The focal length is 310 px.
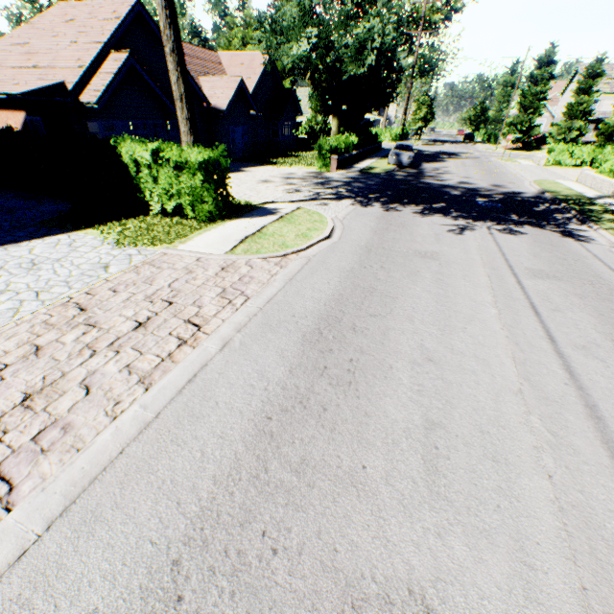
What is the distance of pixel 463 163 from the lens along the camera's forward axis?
28.8 meters

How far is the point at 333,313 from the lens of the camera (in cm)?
585

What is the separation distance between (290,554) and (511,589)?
5.95 feet

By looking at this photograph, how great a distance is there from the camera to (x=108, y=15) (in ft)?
50.2

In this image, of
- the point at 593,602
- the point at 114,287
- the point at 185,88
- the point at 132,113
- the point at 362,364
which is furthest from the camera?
the point at 132,113

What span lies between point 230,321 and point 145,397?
1.89m

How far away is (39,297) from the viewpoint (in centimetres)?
590

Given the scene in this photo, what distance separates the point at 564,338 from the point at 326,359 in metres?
4.37

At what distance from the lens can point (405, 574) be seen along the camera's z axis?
8.33ft

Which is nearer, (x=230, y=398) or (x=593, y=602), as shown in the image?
(x=593, y=602)

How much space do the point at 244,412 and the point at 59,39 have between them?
22.0 meters

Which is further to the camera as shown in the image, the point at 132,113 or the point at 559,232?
the point at 132,113

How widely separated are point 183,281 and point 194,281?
0.70 ft

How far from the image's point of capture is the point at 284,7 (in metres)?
23.3

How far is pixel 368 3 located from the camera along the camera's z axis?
24.0 m

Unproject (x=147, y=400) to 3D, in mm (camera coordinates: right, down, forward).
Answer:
(-2032, 1190, 3906)

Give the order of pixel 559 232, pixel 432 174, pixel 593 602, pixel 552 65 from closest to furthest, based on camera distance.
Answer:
pixel 593 602, pixel 559 232, pixel 432 174, pixel 552 65

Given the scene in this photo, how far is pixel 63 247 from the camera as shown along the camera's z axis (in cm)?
803

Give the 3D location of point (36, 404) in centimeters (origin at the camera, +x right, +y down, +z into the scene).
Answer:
(-327, 118, 372)

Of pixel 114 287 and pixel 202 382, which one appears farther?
pixel 114 287

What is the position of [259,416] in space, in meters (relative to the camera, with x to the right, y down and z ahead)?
(-0.58, 1.35, 3.78)

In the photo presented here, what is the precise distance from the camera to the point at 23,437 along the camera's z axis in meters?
3.35

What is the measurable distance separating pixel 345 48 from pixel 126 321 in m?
26.7
